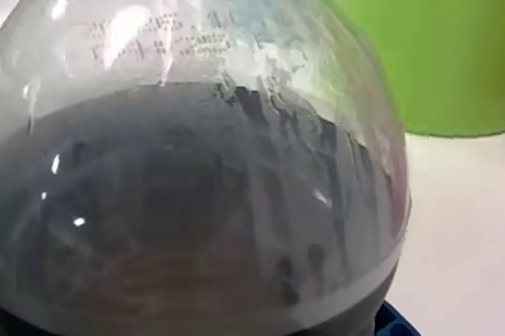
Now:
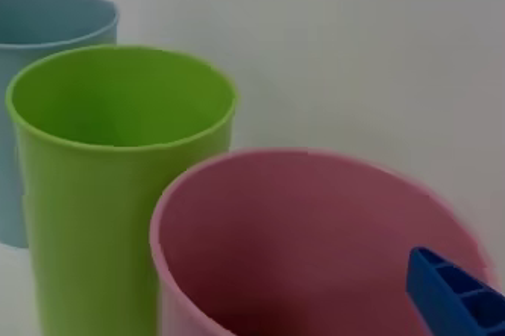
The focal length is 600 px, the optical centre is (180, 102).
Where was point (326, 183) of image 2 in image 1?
out of view
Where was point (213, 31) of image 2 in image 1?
out of view
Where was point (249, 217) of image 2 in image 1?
out of view
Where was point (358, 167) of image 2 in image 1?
out of view
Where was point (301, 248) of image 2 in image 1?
out of view
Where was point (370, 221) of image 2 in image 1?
out of view
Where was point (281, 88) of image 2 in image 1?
out of view
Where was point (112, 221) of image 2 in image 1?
out of view
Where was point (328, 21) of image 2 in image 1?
out of view
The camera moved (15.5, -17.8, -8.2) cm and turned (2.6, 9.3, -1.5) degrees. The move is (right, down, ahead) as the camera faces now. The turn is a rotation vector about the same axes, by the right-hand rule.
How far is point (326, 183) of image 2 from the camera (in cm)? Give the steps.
Match in image 1: out of view, so can't triangulate
Estimated depth ≈ 36.7 cm
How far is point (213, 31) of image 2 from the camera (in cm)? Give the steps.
Match in image 1: out of view, so can't triangulate
Estimated depth ≈ 64.4 cm
